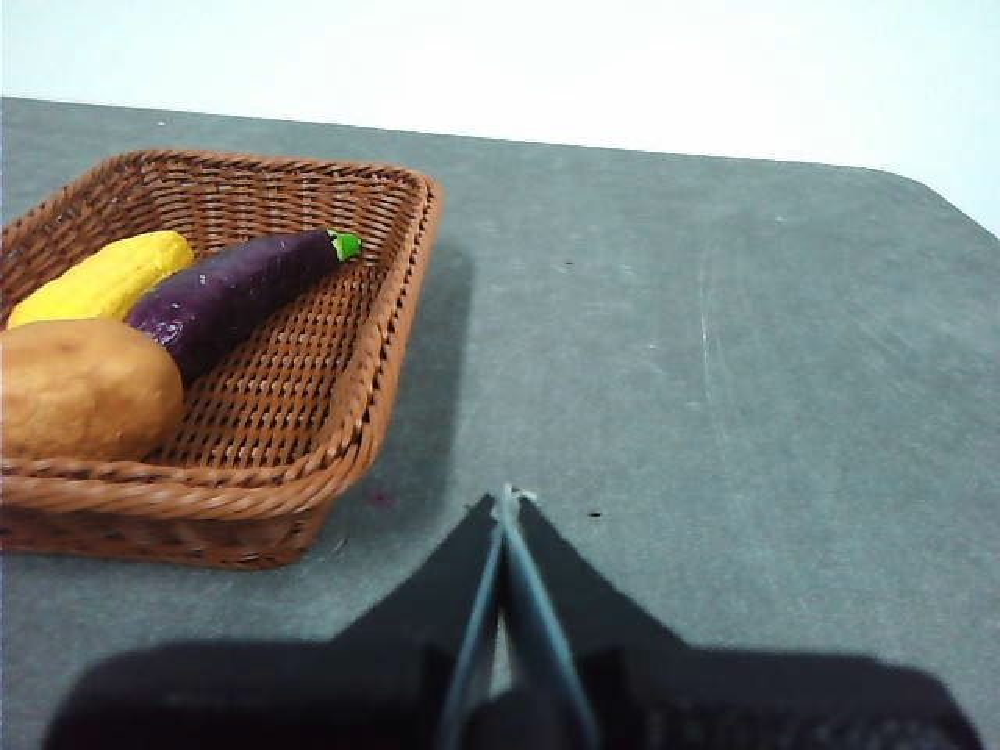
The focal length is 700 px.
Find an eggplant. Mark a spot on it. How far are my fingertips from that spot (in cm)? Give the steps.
Where the fingertips would meet: at (518, 542), depth: about 12.3 cm
Eggplant: at (228, 296), depth: about 32.4 cm
Ahead = object depth - fingertip depth = 32.4 - 12.3 = 20.1 cm
Right of the fingertips: about -13.1 cm
Down from the fingertips: about -6.5 cm
Straight-line distance = sqrt(ahead^2 + right^2 + down^2) = sqrt(20.1^2 + (-13.1)^2 + (-6.5)^2) = 24.9 cm
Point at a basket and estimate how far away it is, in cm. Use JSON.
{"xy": [350, 432], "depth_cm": 22.8}
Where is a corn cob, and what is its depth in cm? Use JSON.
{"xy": [102, 275], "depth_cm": 31.9}
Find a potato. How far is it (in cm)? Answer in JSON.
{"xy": [78, 389], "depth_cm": 23.9}
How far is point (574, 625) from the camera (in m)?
0.083
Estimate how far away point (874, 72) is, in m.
0.664
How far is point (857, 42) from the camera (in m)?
0.649
